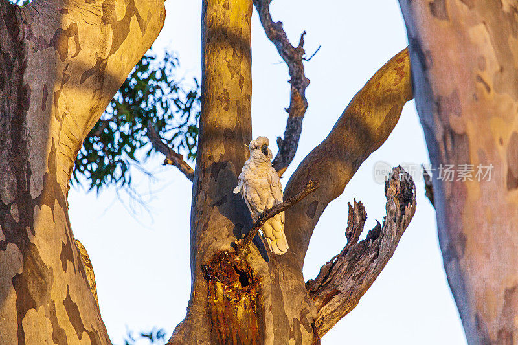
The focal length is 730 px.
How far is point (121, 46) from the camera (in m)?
2.098
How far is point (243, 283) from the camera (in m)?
2.323
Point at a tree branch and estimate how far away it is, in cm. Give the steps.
Pixel: (346, 147)
Edge pixels: (290, 258), (406, 50)
Size in the image = sqrt((406 - 290)**2 + (258 - 50)**2) = 238 px
Actual size ~ 95.0 cm
Distance from the camera = focal length * actual size / size in the image = 730 * 95.0 / 238 = 291.4 cm
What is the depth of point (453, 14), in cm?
152.6
